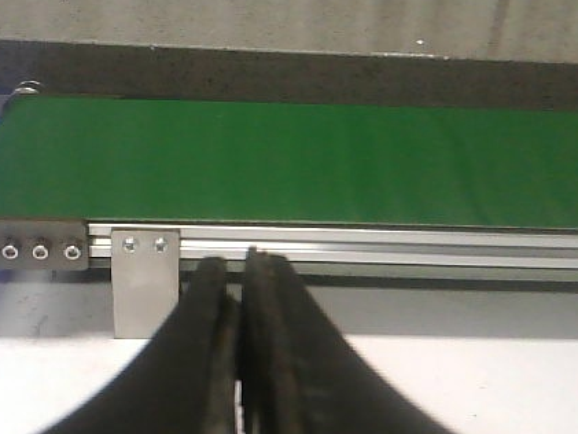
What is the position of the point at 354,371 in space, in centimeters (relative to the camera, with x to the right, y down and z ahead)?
(0.8, 1.8, 8.3)

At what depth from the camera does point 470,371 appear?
1.203 ft

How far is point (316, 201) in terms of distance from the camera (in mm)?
357

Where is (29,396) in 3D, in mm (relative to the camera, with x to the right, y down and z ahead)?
(-123, 84, 323)

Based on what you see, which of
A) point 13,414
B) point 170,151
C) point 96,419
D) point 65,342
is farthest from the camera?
point 170,151

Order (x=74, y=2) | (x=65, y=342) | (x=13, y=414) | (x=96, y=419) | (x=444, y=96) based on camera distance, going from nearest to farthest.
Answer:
1. (x=96, y=419)
2. (x=13, y=414)
3. (x=65, y=342)
4. (x=444, y=96)
5. (x=74, y=2)

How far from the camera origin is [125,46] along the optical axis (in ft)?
1.565

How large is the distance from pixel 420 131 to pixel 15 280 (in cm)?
26.6

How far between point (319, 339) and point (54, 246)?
0.260m

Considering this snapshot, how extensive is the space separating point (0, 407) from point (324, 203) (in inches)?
7.21

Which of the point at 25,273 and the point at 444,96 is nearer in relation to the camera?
the point at 25,273

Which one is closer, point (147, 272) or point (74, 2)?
point (147, 272)

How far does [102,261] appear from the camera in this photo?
0.338 m

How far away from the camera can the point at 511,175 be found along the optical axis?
1.305 ft

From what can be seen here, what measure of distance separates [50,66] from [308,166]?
0.734 feet

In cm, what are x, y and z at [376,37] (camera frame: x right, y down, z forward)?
(7.0, -14.3, 53.3)

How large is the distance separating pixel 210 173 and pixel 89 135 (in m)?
0.085

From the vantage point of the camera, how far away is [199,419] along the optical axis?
2.77 inches

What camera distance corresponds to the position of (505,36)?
22.17 inches

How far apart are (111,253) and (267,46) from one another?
9.12 inches

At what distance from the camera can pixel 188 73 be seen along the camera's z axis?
0.493 m

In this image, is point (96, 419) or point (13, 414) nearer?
point (96, 419)

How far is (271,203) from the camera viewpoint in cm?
35.1
